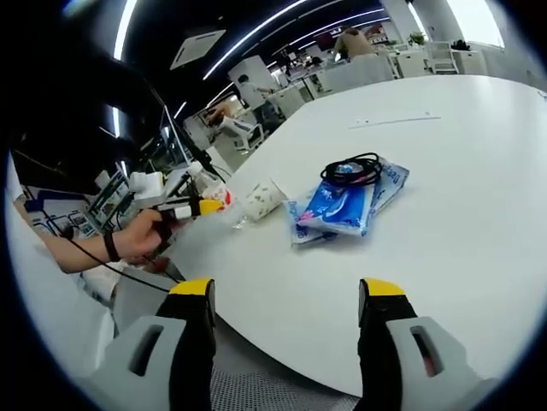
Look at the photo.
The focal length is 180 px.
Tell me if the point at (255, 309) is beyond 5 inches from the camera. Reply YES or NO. YES.
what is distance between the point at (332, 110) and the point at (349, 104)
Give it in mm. 85 millimetres.
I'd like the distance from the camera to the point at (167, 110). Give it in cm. 47.8 centimetres.
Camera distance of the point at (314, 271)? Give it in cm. 23.1 centimetres.
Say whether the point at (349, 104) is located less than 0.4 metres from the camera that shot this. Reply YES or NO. NO.
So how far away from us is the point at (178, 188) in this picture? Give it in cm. 54.5 centimetres.
